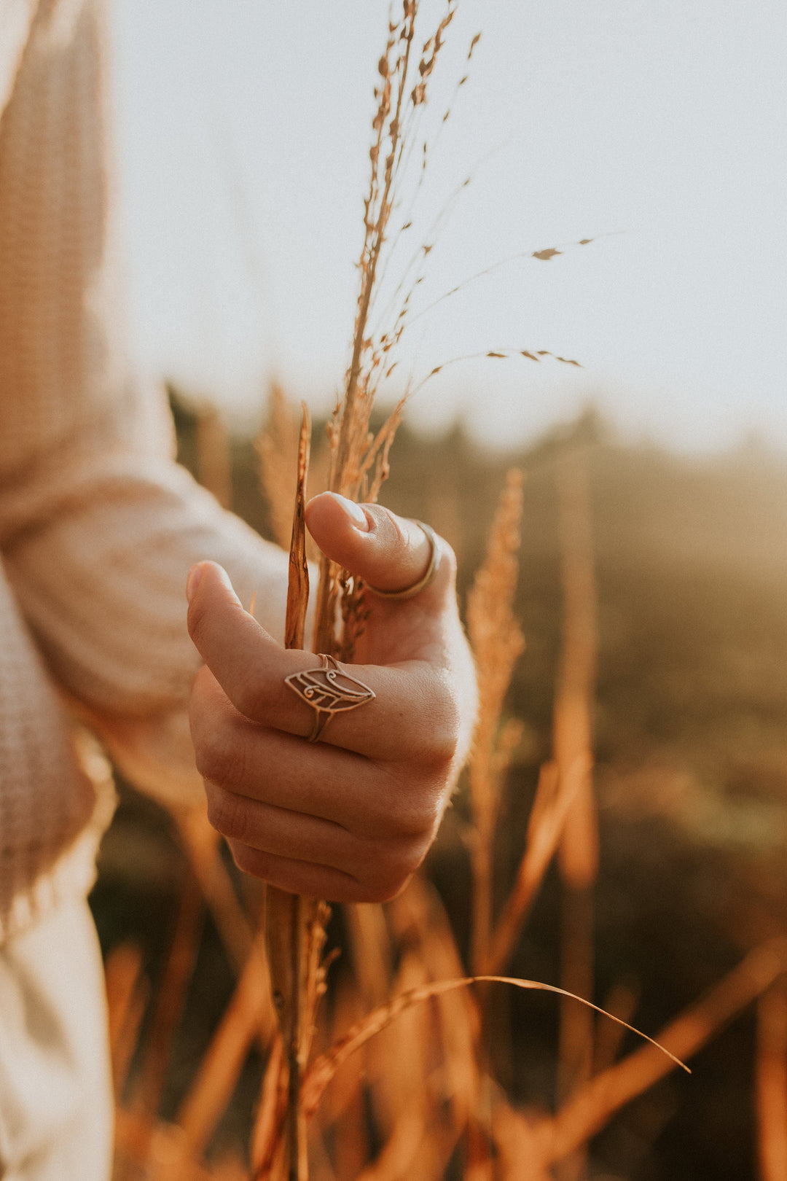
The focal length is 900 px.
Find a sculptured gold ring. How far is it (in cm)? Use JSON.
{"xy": [328, 692], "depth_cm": 19.1}
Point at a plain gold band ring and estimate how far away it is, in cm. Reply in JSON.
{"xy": [426, 577], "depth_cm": 23.8}
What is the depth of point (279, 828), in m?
0.207
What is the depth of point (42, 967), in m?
0.347
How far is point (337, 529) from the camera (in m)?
0.196
